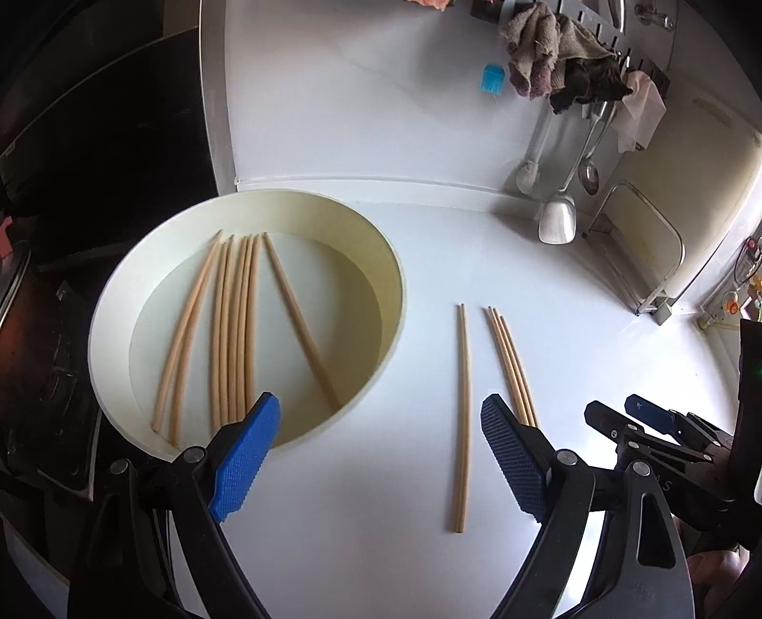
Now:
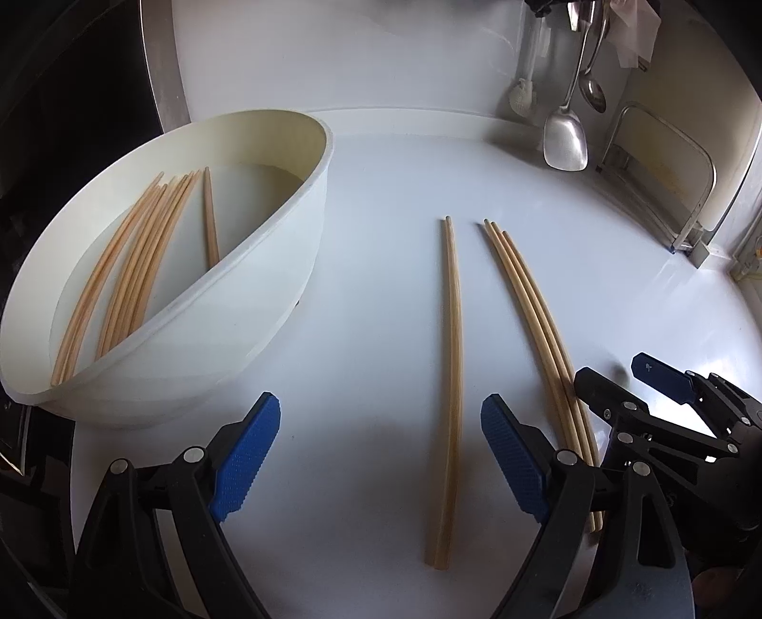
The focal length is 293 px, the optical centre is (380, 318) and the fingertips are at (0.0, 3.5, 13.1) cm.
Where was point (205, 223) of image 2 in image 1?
[280, 285]
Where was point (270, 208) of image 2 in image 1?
[333, 281]
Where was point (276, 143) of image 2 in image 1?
[332, 227]
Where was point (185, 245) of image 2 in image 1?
[269, 302]
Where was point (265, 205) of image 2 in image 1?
[329, 278]
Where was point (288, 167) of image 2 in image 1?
[341, 249]
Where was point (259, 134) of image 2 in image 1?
[315, 216]
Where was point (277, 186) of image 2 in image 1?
[334, 263]
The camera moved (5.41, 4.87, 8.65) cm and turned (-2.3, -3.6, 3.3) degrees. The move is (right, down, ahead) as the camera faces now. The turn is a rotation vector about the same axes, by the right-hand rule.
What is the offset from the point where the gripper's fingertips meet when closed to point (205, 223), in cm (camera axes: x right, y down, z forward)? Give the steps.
In image 1: (280, 285)
Lens distortion: too large to triangulate
Estimated depth ≈ 18.3 cm
Right of the camera ≈ -13.2 cm
Down from the camera ≈ -7.1 cm
From the fingertips = (right, down, depth) − fingertips = (-13.2, -7.1, 18.3) − (0.0, 3.5, 13.1) = (-13.2, -10.6, 5.2) cm
Between the fingers? no
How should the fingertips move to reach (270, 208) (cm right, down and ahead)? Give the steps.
In image 1: (333, 281)
Lens distortion: too large to triangulate
Estimated depth ≈ 19.1 cm
Right of the camera ≈ -8.0 cm
Down from the camera ≈ -8.0 cm
From the fingertips = (right, down, depth) − fingertips = (-8.0, -8.0, 19.1) − (0.0, 3.5, 13.1) = (-8.0, -11.5, 6.0) cm
Between the fingers? no
